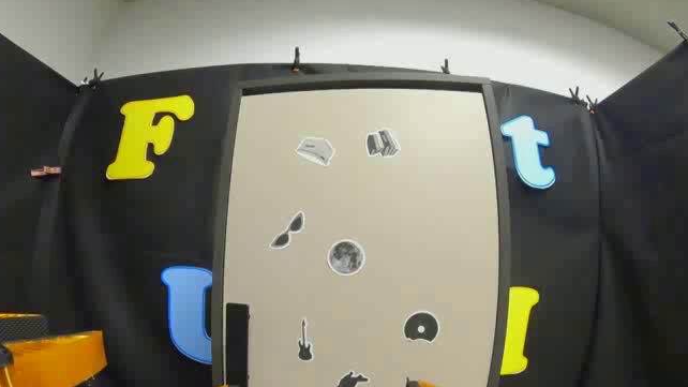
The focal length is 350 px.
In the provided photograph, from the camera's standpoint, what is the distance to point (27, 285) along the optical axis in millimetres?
695

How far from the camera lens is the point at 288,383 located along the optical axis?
0.367 m

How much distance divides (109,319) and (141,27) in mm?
1658

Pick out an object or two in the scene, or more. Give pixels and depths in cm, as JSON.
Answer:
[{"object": "dark vertical handle", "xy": [238, 348], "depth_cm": 36.5}]

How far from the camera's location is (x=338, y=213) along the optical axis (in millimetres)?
430

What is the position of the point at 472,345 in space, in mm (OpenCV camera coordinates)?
(164, 207, 364)

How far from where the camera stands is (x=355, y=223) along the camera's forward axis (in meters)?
0.424

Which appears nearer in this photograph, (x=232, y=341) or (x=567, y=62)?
(x=232, y=341)

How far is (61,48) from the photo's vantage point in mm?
1035

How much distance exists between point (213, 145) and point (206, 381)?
76.7 centimetres

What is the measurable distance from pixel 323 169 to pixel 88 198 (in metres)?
0.889

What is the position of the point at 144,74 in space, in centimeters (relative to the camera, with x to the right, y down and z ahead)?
(-72.0, -52.9, 104.7)

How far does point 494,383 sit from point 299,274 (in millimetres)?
304

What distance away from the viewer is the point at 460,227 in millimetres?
410

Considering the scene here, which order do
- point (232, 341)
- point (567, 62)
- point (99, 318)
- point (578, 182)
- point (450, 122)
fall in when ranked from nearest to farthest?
point (232, 341) → point (450, 122) → point (99, 318) → point (578, 182) → point (567, 62)

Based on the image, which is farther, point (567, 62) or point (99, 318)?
point (567, 62)

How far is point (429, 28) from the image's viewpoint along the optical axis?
1.436 metres

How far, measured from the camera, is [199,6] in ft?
4.835
